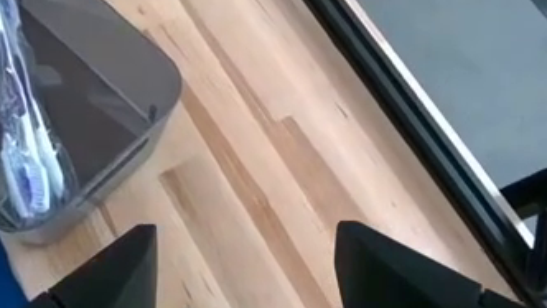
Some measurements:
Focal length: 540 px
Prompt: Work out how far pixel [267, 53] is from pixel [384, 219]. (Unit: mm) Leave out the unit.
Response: 157

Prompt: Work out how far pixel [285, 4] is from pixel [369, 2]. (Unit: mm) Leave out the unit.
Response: 1244

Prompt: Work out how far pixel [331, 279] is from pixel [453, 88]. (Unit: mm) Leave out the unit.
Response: 1315

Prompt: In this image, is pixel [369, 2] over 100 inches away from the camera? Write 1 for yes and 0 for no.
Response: 0

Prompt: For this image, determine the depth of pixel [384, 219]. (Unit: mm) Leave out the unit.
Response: 405

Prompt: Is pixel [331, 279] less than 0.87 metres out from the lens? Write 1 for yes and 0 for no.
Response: 1

